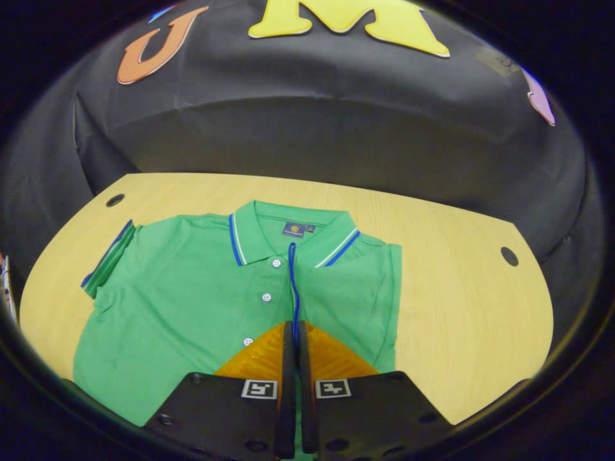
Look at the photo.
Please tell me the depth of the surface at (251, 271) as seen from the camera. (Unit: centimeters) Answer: 21
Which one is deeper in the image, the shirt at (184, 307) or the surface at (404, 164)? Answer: surface at (404, 164)
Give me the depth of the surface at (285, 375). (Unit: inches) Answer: 3
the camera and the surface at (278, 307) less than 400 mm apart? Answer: Yes.
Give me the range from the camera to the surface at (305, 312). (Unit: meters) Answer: 0.18
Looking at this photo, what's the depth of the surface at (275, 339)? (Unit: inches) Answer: 4
